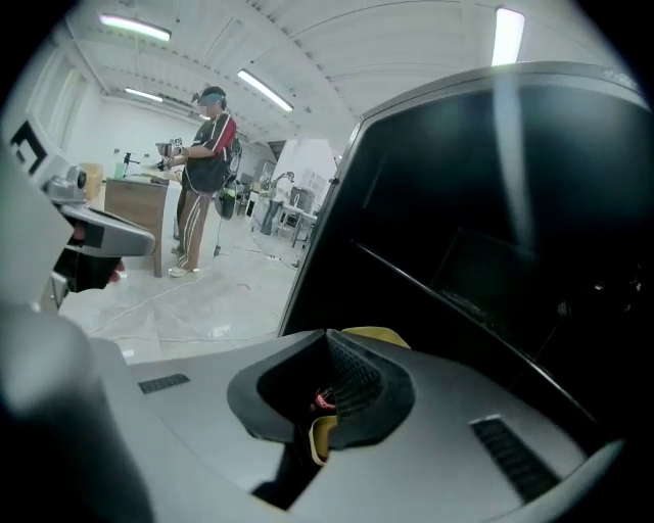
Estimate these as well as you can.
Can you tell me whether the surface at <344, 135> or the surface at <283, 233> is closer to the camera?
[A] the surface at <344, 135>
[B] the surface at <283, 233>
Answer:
[A] the surface at <344, 135>
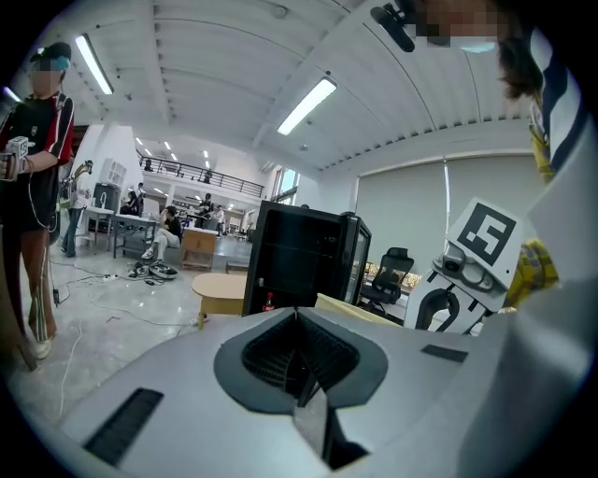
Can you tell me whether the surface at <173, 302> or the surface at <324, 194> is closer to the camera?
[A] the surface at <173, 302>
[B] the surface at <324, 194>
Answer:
[A] the surface at <173, 302>
